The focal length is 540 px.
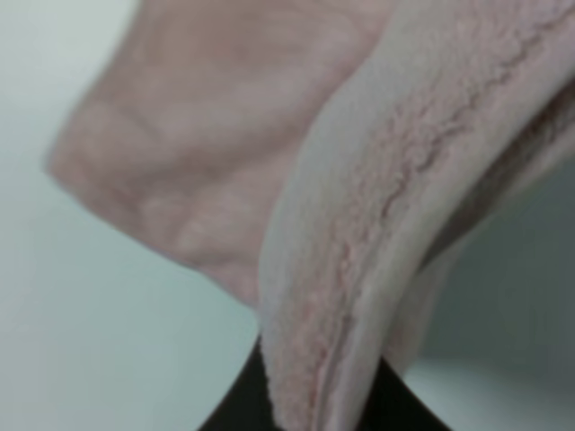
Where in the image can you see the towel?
[359,297]

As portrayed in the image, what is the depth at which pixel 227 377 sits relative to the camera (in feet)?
0.996

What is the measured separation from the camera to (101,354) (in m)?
0.314

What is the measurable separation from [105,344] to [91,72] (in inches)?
5.96

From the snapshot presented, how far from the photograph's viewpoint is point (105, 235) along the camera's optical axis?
30.1 cm

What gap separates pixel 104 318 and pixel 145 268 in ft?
0.131

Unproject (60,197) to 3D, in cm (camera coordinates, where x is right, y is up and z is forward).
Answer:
(-12.4, 1.2, 30.2)

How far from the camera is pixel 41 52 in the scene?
0.964 ft

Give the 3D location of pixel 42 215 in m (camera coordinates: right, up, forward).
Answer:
(-0.134, 0.002, 0.304)

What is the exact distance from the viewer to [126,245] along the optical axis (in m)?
0.300

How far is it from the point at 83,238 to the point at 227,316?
0.092 metres

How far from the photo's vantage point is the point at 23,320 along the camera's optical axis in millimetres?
315

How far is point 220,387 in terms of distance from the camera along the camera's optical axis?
30.5cm

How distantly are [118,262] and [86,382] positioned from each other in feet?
0.245

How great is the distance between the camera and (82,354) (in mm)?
315
